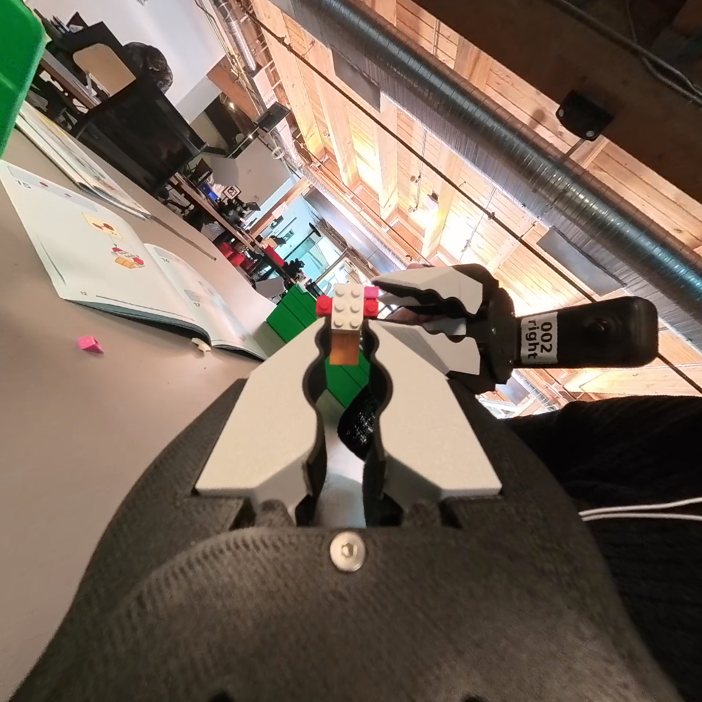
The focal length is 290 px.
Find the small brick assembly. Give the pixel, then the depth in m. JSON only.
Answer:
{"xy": [347, 309], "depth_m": 0.143}

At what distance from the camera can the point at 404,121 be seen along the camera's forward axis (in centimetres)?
414.7

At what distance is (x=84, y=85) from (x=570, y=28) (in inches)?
119.32

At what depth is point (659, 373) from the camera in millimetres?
3639

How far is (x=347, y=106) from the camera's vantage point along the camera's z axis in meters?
4.88

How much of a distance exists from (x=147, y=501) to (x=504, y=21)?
2.98 meters

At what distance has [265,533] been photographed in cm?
5.3

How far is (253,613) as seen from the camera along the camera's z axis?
43 mm

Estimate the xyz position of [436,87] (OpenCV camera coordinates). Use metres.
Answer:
(0.675, -2.094, 2.338)

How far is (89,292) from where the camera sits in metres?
0.19

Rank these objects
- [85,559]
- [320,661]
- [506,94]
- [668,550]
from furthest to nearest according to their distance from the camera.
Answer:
[506,94]
[668,550]
[85,559]
[320,661]

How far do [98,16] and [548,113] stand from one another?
646.4cm

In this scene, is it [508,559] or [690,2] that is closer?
[508,559]

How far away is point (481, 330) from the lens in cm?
21.9

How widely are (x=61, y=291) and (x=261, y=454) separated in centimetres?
19.0

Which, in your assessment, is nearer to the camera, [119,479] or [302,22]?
[119,479]

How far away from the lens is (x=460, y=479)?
0.07 metres

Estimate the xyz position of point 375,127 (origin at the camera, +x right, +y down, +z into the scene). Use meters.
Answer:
(0.348, -3.160, 4.156)
